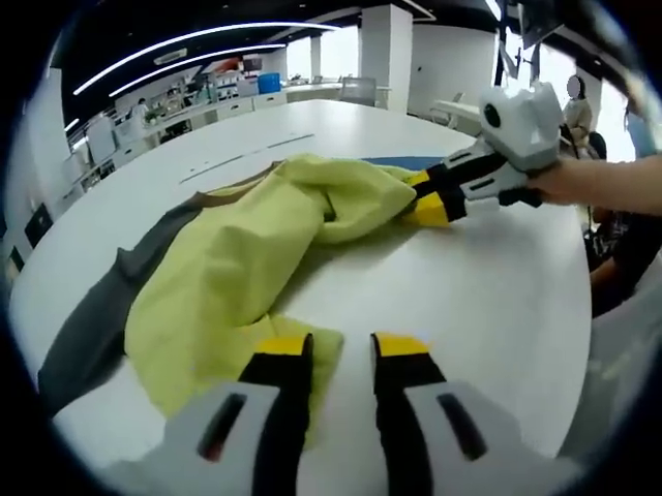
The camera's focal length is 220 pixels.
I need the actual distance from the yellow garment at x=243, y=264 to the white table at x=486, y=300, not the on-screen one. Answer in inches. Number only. 7.1
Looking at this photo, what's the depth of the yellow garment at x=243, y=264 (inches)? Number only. 5.0
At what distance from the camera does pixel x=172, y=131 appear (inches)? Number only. 118.5
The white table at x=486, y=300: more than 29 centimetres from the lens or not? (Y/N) N
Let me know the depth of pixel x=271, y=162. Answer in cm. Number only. 32.3
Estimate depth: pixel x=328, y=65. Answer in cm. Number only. 414.4
